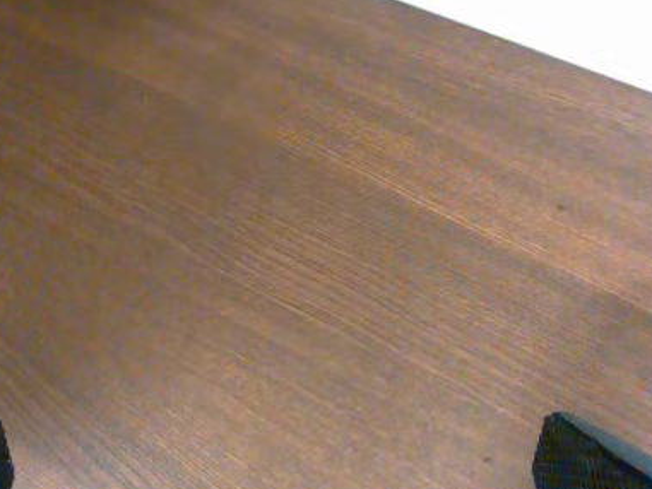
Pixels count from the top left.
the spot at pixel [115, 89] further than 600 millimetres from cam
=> No.
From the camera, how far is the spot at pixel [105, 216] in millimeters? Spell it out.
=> Four hundred nine millimetres.
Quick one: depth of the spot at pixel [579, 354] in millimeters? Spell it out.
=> Three hundred sixty-seven millimetres.
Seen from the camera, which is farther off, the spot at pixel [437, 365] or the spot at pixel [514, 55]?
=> The spot at pixel [514, 55].
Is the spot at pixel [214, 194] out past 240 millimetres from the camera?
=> Yes.
